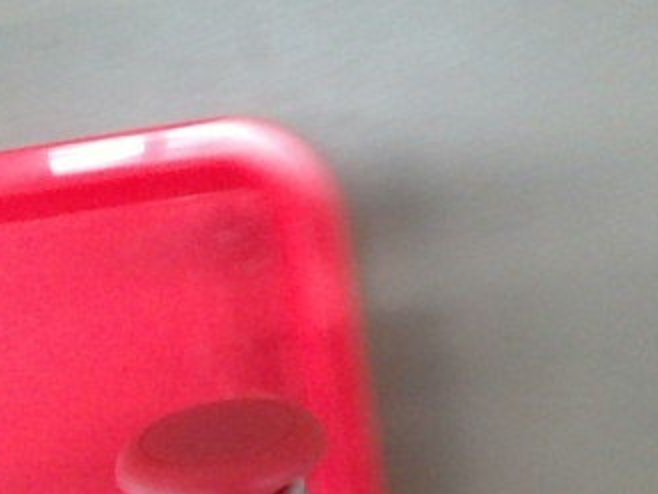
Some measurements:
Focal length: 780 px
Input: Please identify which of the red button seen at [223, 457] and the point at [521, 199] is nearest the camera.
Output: the red button seen at [223, 457]
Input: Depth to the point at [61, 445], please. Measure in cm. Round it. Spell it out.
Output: twenty-nine centimetres
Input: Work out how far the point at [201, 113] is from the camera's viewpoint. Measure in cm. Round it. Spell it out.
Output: twenty-seven centimetres
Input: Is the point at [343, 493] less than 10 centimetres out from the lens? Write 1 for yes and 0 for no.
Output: 0
